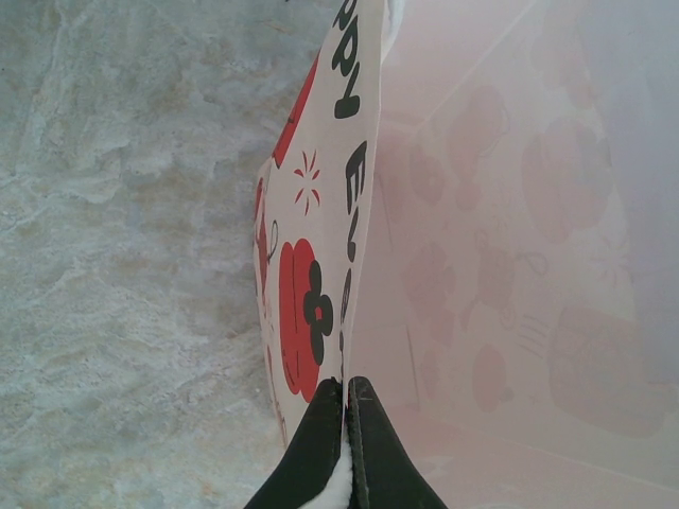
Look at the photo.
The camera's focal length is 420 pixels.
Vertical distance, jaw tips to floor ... 25 cm
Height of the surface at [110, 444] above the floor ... 0 cm
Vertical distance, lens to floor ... 35 cm
